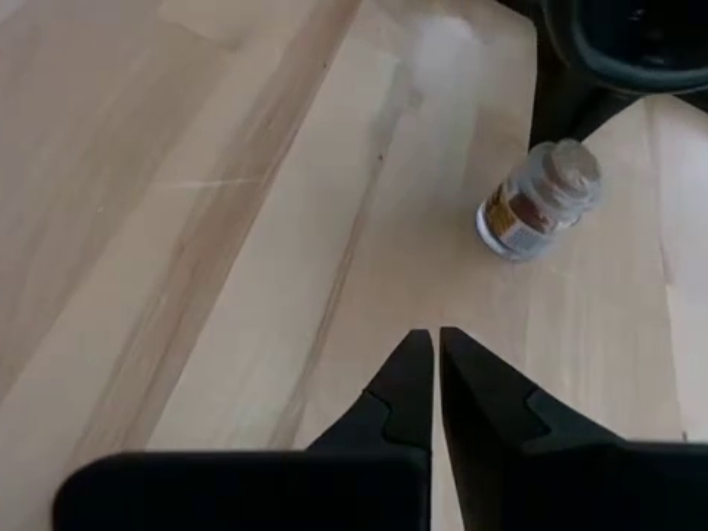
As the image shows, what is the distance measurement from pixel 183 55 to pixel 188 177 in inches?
3.04

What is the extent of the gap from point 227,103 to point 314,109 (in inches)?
1.78

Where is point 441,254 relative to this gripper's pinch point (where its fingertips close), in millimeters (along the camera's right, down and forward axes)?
(28, -25, 130)

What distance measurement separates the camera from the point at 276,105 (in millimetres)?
251

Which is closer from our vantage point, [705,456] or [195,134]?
[705,456]

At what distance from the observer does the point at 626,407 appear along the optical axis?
0.751ft

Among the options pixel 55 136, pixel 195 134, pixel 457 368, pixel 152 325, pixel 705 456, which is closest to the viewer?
pixel 705 456

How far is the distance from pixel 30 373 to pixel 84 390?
1.7 cm

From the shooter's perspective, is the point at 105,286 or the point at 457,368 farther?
the point at 105,286

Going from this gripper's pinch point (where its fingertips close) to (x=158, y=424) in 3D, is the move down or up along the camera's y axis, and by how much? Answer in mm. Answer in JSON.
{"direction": "down", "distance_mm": 35}

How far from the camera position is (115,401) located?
16.5cm

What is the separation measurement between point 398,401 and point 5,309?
0.16 metres

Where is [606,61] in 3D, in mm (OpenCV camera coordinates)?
(102, -83, 186)

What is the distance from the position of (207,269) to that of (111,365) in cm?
5.0

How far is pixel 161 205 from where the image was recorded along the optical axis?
205 mm

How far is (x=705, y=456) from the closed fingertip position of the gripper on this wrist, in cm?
7.5

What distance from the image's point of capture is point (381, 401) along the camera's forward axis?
0.07 meters

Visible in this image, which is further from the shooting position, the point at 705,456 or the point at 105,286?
the point at 105,286

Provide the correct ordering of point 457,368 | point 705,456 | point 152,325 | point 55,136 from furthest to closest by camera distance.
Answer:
point 55,136, point 152,325, point 457,368, point 705,456

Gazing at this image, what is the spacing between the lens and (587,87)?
0.21m

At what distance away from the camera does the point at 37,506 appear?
146 mm

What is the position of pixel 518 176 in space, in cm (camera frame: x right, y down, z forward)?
(7.9, -4.3, 22.5)

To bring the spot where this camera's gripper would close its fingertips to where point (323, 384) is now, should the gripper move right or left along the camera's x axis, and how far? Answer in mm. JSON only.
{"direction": "left", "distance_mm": 29}

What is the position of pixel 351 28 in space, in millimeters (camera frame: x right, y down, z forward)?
(-1, -150, 302)

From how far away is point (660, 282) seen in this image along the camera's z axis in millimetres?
281

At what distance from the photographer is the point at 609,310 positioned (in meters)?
0.26

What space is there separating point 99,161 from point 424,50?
0.21m
